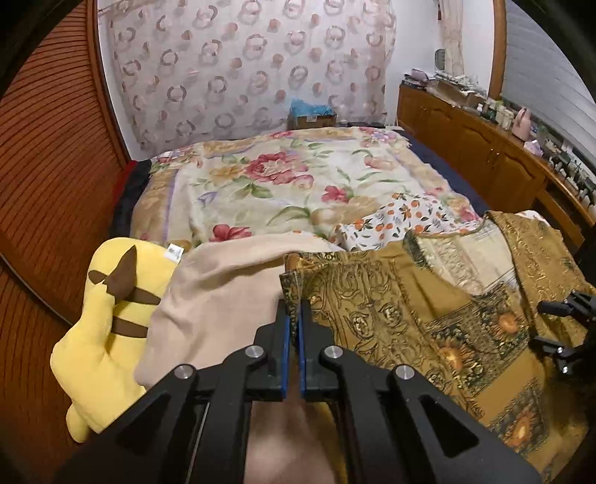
pixel of the bed: <291, 186>
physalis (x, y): not in this picture
